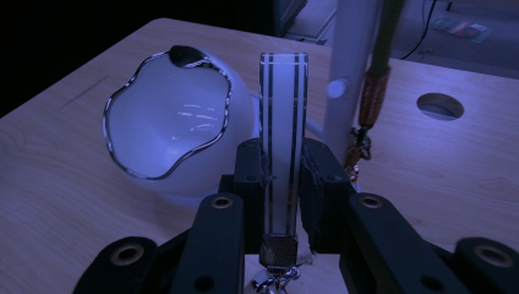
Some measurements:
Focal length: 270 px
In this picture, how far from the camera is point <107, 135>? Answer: ~9.2 inches.
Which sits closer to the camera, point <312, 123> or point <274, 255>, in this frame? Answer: Point <274, 255>.
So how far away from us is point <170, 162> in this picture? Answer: ~11.1 inches.
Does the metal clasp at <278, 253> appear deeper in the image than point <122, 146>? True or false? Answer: False.
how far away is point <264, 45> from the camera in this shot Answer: ~17.6 inches.
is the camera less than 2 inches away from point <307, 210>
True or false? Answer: False.
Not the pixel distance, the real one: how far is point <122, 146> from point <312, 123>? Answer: ~8.0 inches.
